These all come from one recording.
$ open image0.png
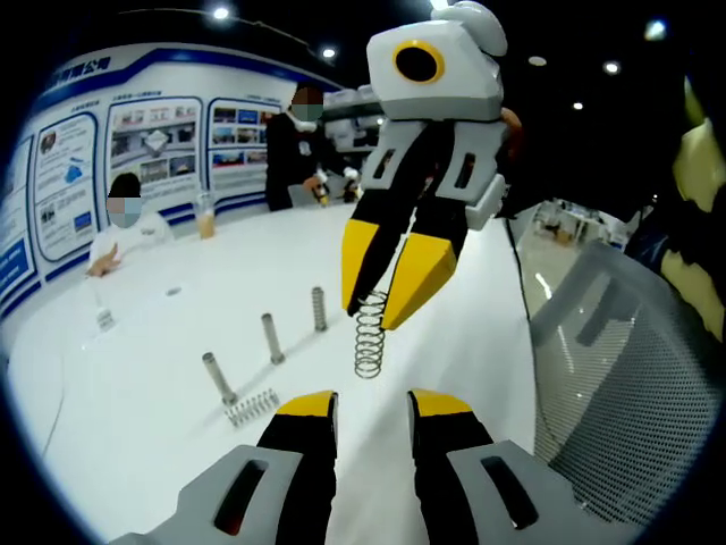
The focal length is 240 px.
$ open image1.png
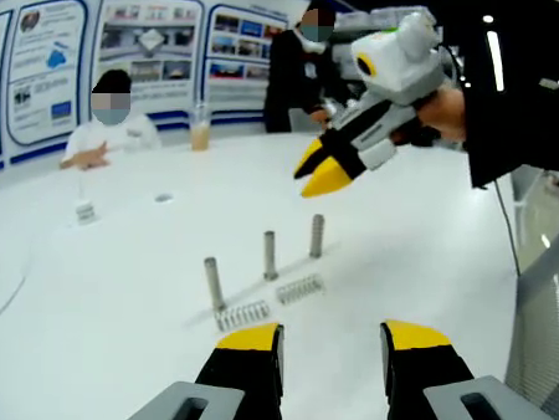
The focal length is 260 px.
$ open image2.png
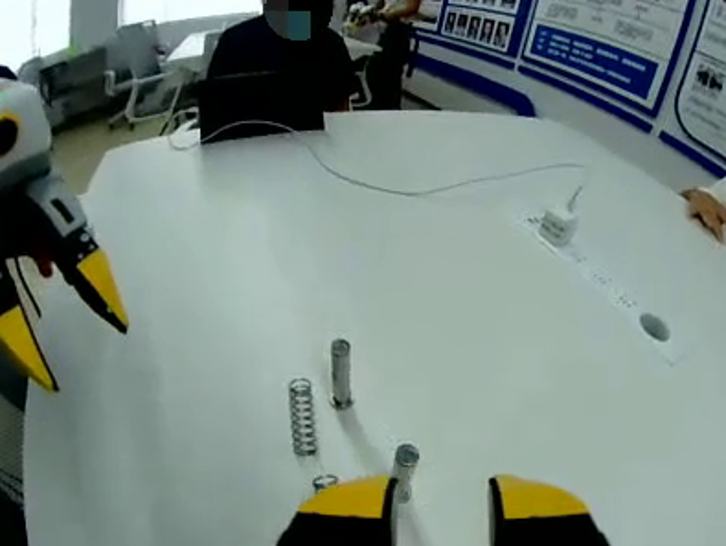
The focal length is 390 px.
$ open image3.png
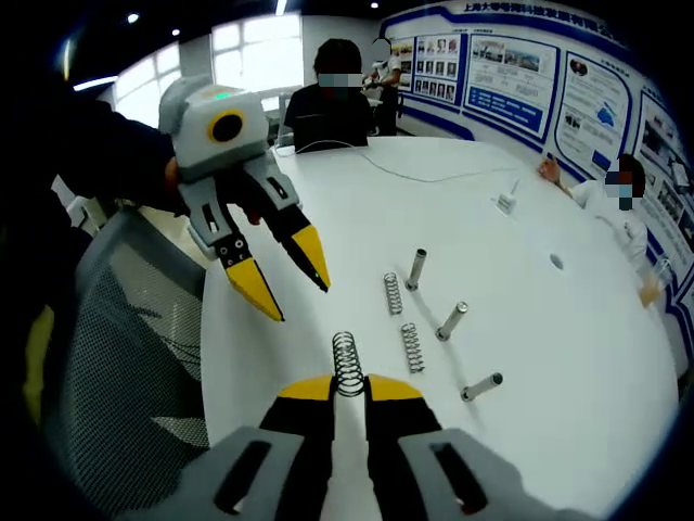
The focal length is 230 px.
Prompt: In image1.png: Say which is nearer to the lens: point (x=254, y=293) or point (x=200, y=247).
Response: point (x=254, y=293)

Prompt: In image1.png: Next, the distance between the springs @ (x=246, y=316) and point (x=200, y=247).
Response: about 14.7 centimetres

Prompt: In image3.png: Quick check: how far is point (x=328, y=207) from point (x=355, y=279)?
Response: about 17.2 centimetres

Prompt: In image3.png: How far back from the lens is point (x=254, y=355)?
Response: about 21.4 centimetres

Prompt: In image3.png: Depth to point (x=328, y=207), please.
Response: about 39.8 centimetres

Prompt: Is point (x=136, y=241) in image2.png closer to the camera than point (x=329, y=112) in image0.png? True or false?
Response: true

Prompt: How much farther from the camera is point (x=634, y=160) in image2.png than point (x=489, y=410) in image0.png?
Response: 160.6 centimetres

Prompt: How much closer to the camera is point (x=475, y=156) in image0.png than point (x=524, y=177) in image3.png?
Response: 50.0 centimetres

